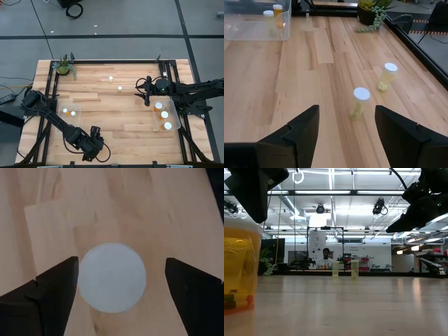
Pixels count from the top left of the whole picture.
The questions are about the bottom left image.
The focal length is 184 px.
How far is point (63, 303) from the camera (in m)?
0.081
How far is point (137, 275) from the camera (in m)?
0.121
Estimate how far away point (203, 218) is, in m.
0.188
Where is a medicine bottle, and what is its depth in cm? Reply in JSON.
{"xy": [112, 277], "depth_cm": 12.0}
